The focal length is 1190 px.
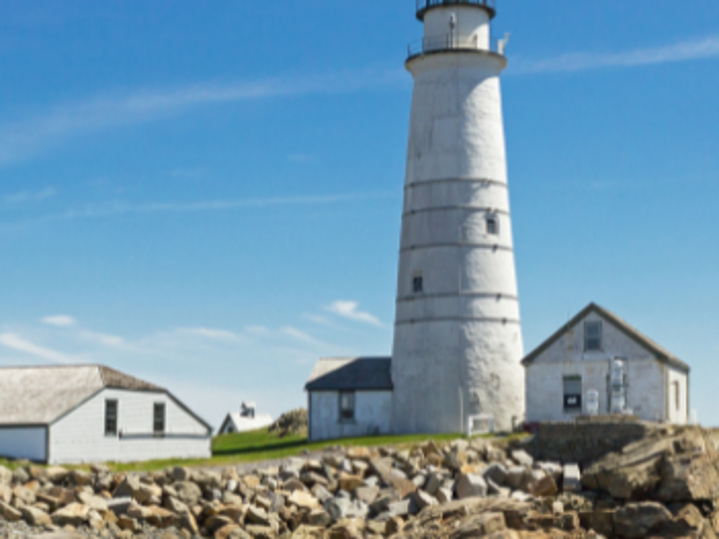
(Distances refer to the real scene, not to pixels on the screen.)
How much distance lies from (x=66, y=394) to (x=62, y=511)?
13.3 metres

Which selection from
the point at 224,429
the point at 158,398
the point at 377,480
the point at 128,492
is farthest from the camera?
the point at 224,429

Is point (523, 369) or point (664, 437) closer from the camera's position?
point (664, 437)

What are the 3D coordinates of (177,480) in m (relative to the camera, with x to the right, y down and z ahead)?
(-3.69, 4.27, 23.76)

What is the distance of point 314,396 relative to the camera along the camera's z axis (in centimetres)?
4267

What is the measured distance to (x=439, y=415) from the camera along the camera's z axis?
39.4 metres

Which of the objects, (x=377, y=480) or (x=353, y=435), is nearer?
(x=377, y=480)

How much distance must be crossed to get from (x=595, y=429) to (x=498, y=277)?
9.15 m

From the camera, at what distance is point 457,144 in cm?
3947

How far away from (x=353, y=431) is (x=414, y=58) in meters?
13.0

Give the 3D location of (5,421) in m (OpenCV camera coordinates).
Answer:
(-9.78, 4.19, 32.13)

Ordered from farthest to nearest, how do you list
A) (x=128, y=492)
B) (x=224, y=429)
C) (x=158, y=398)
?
1. (x=224, y=429)
2. (x=158, y=398)
3. (x=128, y=492)

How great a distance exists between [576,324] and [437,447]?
31.8 feet

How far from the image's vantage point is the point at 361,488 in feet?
83.9

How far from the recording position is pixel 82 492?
2202cm

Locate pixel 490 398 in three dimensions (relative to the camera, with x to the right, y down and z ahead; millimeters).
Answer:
(4283, 4242, 39313)

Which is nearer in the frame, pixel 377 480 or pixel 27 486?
pixel 27 486

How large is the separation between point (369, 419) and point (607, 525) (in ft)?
64.0

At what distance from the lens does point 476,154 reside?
39505mm

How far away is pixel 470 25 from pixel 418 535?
75.2ft

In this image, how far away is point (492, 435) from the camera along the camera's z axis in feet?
121

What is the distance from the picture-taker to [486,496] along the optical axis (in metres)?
24.9

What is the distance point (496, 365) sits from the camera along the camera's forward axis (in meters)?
39.4
